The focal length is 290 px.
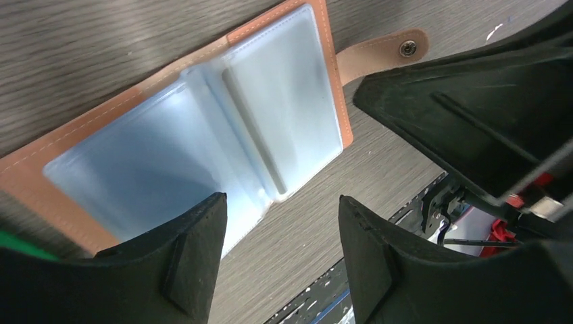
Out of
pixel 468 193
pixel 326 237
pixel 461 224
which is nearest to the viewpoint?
pixel 326 237

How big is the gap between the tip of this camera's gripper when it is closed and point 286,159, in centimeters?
3.3

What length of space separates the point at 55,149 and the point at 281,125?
3.97 inches

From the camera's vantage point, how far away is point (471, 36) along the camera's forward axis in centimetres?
26.3

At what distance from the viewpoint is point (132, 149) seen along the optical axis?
0.118 m

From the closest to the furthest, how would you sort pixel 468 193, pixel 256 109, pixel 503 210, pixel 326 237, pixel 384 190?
pixel 256 109 < pixel 326 237 < pixel 384 190 < pixel 503 210 < pixel 468 193

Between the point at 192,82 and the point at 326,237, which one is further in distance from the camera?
the point at 326,237

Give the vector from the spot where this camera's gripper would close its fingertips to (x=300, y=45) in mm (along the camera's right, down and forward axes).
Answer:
(10, -79, 2)

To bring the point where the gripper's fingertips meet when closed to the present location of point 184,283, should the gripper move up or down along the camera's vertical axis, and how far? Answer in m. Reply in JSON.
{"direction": "down", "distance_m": 0.018}

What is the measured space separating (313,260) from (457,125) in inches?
6.86

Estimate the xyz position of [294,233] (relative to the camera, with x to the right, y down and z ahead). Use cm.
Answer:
(0.6, 5.3, 22.4)

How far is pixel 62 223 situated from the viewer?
0.388 ft

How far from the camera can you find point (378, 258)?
0.278 ft

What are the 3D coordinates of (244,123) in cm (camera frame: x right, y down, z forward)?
(-2.1, -2.1, 14.9)

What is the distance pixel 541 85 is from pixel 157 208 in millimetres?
168

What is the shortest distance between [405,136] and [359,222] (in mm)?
55

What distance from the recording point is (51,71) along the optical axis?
10.0 cm

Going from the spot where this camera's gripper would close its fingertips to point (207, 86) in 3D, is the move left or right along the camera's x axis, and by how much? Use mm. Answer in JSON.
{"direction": "left", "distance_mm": 32}

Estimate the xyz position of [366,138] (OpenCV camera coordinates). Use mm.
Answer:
(63, -20, 229)

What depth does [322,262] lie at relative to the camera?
27.1cm

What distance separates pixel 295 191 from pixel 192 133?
8.5cm

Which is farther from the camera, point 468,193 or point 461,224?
point 461,224

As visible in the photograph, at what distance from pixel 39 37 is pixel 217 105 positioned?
6.5 cm

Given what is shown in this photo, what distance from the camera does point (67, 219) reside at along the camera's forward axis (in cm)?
11.8

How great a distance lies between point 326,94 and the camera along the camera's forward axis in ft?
0.581

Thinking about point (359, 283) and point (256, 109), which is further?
point (256, 109)

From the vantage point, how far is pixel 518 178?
0.118 metres
